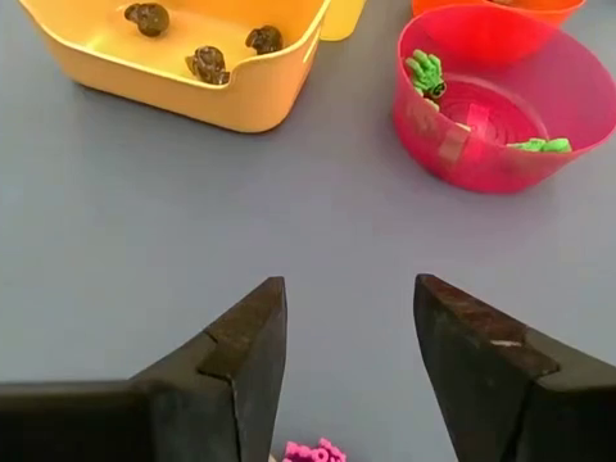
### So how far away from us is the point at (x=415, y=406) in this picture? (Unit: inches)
From the lens, the point at (x=415, y=406) is about 6.6 in away.

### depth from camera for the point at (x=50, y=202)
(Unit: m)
In camera coordinates, the point at (x=50, y=202) has a depth of 0.202 m.

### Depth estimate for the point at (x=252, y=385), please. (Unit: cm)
In camera coordinates, the point at (x=252, y=385) has a depth of 7.1 cm.

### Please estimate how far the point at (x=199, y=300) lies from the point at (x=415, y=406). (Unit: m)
A string stretched from the point at (x=199, y=300) to the point at (x=415, y=406) would measure 0.100 m.

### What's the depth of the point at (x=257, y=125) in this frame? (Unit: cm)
In this image, the depth of the point at (x=257, y=125) is roughly 22.5 cm.

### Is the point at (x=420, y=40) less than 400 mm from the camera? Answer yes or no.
yes

